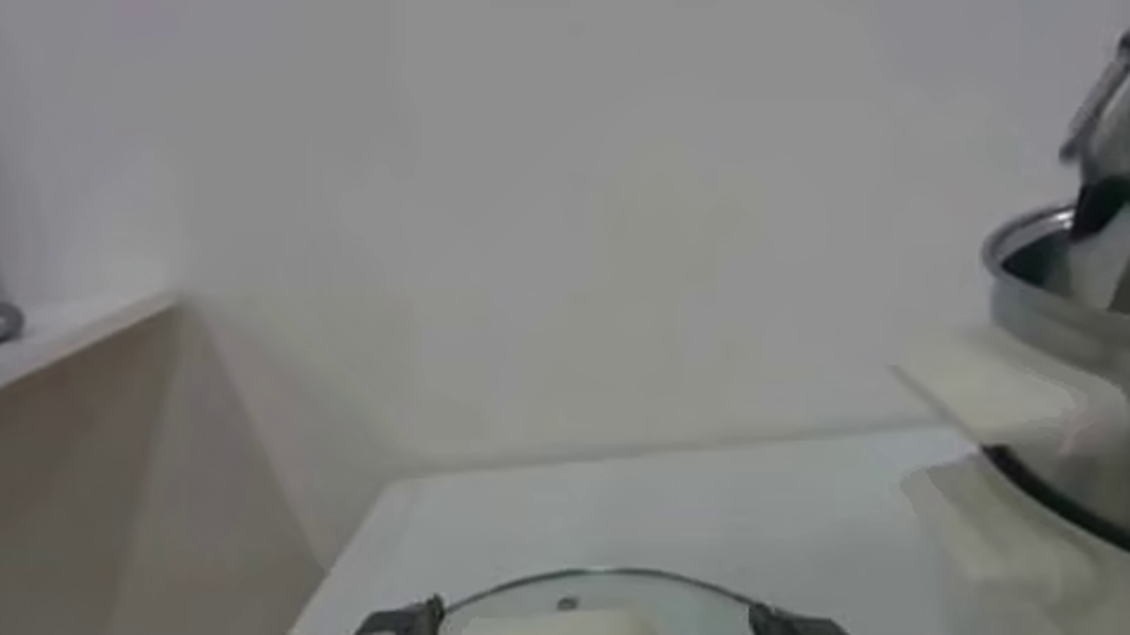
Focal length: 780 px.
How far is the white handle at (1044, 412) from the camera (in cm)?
26.6
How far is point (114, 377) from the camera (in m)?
0.742
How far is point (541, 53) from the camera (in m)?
0.593
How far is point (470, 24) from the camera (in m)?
0.593
